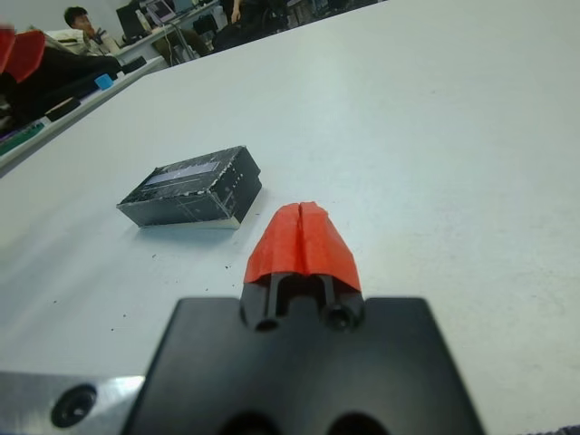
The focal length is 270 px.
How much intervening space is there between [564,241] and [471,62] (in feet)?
0.757

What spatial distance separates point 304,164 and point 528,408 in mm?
200

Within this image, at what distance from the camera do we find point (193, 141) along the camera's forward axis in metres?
0.338

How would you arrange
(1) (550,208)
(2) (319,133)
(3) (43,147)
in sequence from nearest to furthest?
(1) (550,208), (2) (319,133), (3) (43,147)

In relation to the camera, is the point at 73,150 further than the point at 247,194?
Yes

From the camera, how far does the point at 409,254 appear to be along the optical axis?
0.144 meters

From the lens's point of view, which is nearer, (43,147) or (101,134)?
(101,134)

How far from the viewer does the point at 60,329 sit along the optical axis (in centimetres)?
18.5

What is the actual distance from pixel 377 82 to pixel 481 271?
0.821ft

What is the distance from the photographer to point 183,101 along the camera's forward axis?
0.464m

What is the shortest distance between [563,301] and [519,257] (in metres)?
0.024

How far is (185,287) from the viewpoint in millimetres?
175

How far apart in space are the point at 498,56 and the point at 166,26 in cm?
248.2

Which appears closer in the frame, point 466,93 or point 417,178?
point 417,178

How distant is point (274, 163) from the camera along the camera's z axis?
0.811ft

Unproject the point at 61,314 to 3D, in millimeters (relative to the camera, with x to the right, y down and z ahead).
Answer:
(-175, 58, 197)

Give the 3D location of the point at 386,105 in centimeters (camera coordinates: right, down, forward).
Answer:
(8.3, -12.3, 25.7)

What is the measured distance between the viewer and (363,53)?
1.192ft

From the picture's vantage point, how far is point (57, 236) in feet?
0.921

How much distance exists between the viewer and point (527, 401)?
0.294 ft

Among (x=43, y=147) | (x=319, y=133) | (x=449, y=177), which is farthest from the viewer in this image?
(x=43, y=147)

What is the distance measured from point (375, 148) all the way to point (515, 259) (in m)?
0.129

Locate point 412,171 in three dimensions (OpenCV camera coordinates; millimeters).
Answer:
(79, -43, 187)
